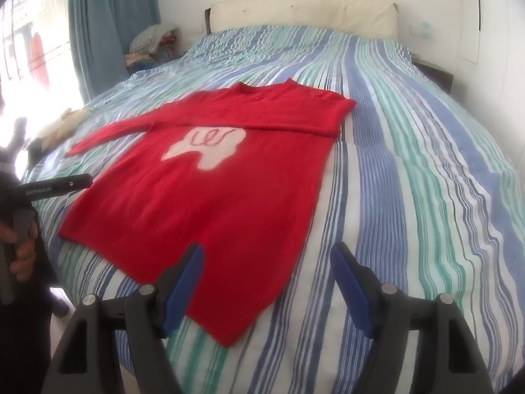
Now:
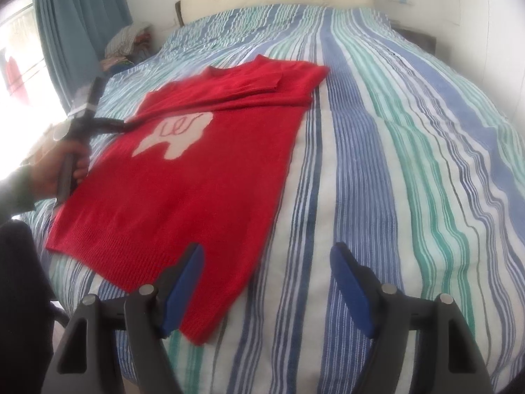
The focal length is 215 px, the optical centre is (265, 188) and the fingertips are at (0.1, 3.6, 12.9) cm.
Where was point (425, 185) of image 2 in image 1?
[433, 222]
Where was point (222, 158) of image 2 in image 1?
[256, 177]
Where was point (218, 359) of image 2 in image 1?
[243, 361]
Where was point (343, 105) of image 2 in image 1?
[367, 141]
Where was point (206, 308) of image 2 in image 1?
[237, 314]
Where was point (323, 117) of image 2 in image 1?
[349, 151]
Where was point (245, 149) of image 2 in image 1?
[279, 171]
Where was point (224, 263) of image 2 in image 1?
[257, 275]
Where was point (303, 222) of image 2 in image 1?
[330, 245]
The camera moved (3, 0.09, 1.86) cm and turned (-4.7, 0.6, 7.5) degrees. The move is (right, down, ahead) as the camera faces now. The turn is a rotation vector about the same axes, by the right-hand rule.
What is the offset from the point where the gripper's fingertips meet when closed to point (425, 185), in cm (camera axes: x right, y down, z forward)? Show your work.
In image 1: (433, 222)
Lens distortion: too large to triangulate
Depth ≈ 15.9 cm
Right of the camera ≈ 14.8 cm
Down from the camera ≈ -0.3 cm
Offset = (right, down, depth) - fingertips = (14.8, -0.3, 15.9) - (0.1, 3.6, 12.9) = (14.7, -3.9, 3.0) cm
Between the fingers? no
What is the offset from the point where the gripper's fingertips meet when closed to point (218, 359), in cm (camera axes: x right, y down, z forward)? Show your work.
In image 1: (243, 361)
Lens distortion: too large to triangulate
Depth ≈ 11.0 cm
Right of the camera ≈ -3.2 cm
Down from the camera ≈ 11.6 cm
Offset = (right, down, depth) - fingertips = (-3.2, 11.6, 11.0) - (0.1, 3.6, 12.9) = (-3.3, 8.0, -1.9) cm
Between the fingers? no
